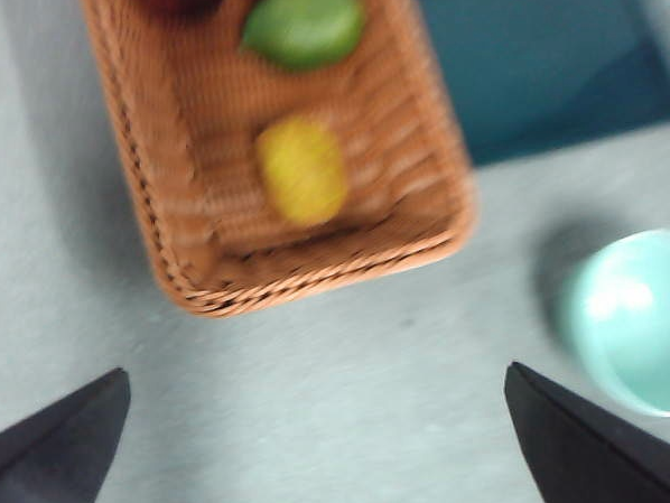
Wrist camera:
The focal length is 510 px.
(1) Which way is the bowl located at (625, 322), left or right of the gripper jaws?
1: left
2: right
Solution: 2: right
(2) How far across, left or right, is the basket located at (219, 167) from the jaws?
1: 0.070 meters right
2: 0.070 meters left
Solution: 2: 0.070 meters left
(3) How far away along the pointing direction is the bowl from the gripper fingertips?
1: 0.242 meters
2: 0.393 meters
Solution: 1: 0.242 meters
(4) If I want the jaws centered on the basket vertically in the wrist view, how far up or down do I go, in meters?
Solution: 0.007 meters up
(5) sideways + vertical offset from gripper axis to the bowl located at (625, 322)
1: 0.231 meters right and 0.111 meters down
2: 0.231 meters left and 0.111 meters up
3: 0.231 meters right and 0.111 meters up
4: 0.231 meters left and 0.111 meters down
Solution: 1: 0.231 meters right and 0.111 meters down
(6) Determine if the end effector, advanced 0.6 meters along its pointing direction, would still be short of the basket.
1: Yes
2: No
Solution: 2: No
